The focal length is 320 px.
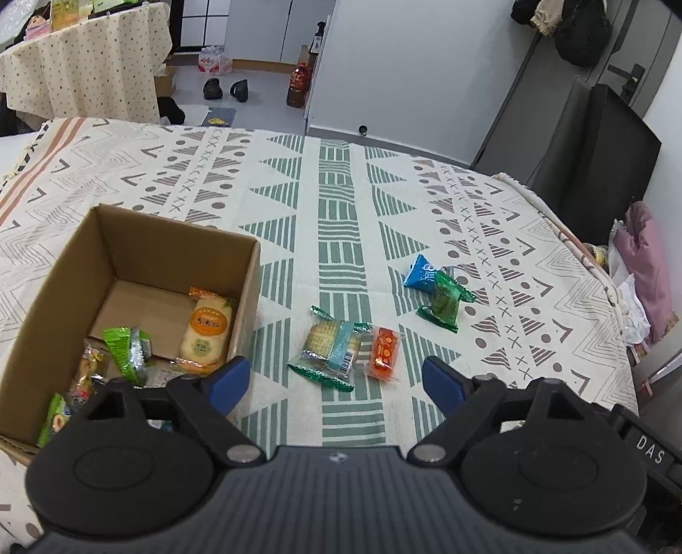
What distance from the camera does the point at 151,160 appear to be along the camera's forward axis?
0.441 m

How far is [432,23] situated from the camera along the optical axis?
988 millimetres

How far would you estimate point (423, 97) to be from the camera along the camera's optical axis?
1.301 m

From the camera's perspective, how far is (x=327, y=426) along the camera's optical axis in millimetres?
246

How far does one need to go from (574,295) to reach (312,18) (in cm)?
249.9

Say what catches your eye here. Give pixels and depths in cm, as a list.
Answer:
- cracker packet (333,345): 27.4 cm

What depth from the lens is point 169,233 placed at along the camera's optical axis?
0.724ft

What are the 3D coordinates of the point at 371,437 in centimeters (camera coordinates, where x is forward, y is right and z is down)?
(24.5, 3.0, 12.9)

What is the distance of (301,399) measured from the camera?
0.256 metres

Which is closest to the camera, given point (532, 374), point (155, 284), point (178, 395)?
point (178, 395)

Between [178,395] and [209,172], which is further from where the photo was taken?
[209,172]

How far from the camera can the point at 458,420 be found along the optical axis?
0.228 ft

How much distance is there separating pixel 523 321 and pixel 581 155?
0.493 metres

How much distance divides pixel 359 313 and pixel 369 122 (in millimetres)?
1397

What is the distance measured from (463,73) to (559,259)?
1.213m

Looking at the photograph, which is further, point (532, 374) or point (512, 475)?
point (532, 374)

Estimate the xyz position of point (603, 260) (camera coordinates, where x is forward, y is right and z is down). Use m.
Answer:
(0.509, 0.585, -0.052)

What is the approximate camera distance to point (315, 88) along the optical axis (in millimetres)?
1313
